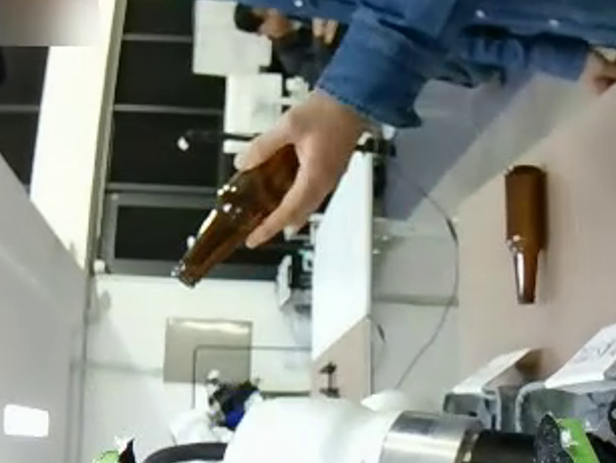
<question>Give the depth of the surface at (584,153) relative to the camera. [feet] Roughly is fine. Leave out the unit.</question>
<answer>3</answer>
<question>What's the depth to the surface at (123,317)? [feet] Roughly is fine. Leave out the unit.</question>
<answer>18</answer>
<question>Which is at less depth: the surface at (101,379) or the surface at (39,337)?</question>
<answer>surface at (39,337)</answer>
